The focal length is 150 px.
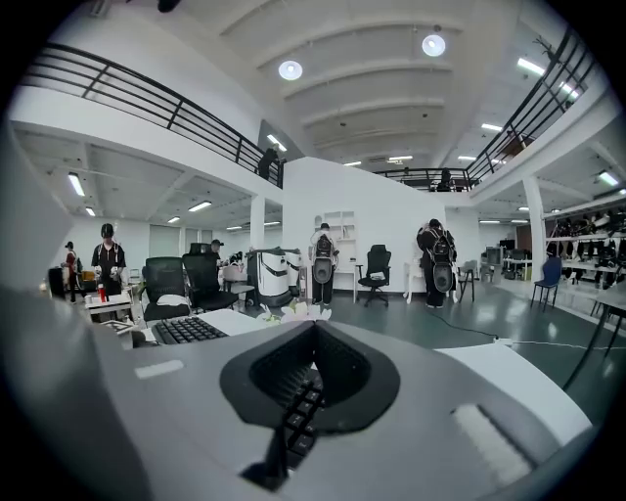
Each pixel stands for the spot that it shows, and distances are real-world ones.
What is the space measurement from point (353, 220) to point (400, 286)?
1.626 meters

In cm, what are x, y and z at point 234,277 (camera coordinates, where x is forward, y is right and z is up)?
(212.7, -127.9, -45.4)

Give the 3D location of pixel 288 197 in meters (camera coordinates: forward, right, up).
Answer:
(3.574, -0.695, 1.296)

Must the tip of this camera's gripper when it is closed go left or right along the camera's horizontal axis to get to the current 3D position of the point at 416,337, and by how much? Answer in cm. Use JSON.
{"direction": "right", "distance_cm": 114.0}

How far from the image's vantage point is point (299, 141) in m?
4.339

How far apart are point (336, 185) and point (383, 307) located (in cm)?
263.6

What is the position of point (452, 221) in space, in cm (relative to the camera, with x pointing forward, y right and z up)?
(314.6, 373.1, 73.5)

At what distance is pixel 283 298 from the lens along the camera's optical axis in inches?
99.54

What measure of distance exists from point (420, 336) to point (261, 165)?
4420 mm

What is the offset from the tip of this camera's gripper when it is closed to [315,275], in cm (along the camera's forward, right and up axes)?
(251.6, 0.3, -43.2)

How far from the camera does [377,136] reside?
440.1 cm

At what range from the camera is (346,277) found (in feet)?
10.210

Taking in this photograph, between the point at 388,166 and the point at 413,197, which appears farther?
the point at 388,166

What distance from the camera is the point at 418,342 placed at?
3.993 ft

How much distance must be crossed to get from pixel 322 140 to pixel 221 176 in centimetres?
451.5

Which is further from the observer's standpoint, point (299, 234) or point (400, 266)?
point (299, 234)

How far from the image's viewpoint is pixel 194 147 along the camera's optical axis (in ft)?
5.312

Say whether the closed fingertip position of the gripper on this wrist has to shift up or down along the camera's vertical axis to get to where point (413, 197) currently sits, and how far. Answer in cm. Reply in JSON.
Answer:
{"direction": "up", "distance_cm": 108.5}

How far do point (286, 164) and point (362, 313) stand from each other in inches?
153.51

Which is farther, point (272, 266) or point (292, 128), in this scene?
point (292, 128)

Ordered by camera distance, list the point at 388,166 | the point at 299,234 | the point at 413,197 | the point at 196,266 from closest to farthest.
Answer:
1. the point at 196,266
2. the point at 413,197
3. the point at 299,234
4. the point at 388,166

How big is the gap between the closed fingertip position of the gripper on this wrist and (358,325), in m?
2.001

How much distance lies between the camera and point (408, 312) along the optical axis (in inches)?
76.22

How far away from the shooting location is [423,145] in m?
4.178

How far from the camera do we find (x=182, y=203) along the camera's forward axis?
3117 millimetres

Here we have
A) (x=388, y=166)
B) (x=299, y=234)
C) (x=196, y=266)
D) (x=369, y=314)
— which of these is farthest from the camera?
(x=388, y=166)

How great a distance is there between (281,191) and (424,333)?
401.7 cm
